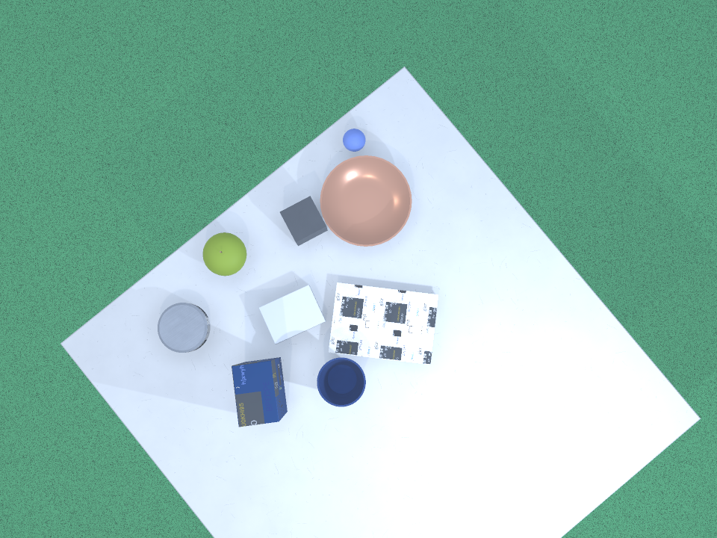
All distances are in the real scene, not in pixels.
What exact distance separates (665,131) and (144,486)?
157.6 centimetres

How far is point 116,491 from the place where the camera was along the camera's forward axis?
1995 mm

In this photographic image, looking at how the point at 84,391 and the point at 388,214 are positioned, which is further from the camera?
the point at 84,391

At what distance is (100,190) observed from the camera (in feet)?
6.726

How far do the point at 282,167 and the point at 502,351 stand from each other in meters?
0.501

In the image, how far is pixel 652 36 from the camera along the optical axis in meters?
2.084

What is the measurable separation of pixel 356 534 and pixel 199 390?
0.365 metres

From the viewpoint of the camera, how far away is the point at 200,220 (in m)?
2.045

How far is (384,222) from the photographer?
1.423 m

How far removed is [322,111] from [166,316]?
0.869 metres

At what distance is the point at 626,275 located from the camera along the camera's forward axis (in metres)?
2.038

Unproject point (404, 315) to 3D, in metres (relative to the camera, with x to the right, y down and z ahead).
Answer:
(0.079, 0.080, 1.400)

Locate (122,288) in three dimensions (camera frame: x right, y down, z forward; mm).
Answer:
(-588, 47, 2032)

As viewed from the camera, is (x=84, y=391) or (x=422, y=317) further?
(x=84, y=391)

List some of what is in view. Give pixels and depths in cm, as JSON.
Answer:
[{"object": "box", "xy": [259, 391], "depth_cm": 125.2}, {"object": "bowl", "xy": [366, 200], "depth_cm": 142.7}]

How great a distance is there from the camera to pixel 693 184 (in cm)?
205.6

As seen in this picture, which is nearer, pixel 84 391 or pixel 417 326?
pixel 417 326

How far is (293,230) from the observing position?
1368 mm
